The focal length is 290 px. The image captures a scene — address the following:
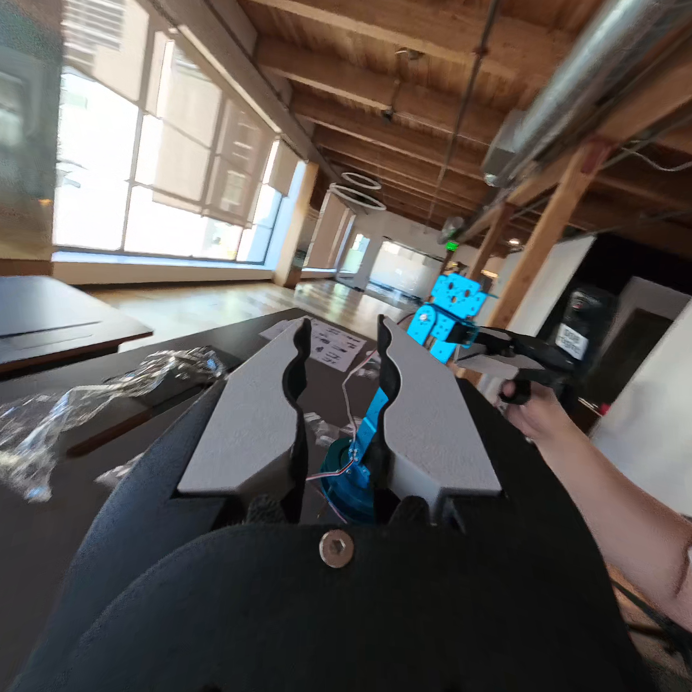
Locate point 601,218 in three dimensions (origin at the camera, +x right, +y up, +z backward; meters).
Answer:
(3.924, 1.952, -4.461)

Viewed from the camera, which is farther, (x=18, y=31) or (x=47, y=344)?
(x=18, y=31)

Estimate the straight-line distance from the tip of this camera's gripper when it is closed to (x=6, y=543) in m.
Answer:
0.350

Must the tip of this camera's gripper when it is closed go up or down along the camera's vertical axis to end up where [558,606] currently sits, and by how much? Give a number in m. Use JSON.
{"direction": "down", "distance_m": 0.054}

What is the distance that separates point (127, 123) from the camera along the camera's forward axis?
3107mm

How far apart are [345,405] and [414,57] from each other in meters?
3.992

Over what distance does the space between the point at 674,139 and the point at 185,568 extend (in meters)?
3.747

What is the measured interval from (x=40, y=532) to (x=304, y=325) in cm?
33.7

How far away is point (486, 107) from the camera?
11.336ft

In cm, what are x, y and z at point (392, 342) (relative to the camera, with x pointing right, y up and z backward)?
(1.8, 0.1, -11.3)

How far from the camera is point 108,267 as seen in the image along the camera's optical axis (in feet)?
10.680

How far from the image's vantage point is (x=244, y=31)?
11.752 feet

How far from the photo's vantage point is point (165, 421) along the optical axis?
43.0 cm

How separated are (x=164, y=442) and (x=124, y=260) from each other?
443.2cm

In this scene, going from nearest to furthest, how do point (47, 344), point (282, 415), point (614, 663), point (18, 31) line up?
point (614, 663) → point (282, 415) → point (47, 344) → point (18, 31)

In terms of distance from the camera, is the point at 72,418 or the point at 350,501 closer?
the point at 350,501

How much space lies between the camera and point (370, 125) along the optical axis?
473.3 centimetres

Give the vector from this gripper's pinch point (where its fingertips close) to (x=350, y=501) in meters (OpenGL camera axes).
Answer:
(0.006, -0.191, -0.176)

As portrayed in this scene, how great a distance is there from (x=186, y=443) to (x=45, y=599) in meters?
0.296

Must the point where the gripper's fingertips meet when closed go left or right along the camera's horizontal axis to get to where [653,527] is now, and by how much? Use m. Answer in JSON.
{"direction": "right", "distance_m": 0.384}

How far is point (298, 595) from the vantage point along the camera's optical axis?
45mm

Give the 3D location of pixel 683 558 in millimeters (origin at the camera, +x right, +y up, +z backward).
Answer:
(400, -252, -344)

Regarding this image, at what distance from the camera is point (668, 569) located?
34.5cm

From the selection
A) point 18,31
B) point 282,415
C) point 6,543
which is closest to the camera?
point 282,415

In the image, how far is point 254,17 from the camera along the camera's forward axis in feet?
11.490

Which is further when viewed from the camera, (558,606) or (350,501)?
(350,501)

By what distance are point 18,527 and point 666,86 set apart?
10.250 feet
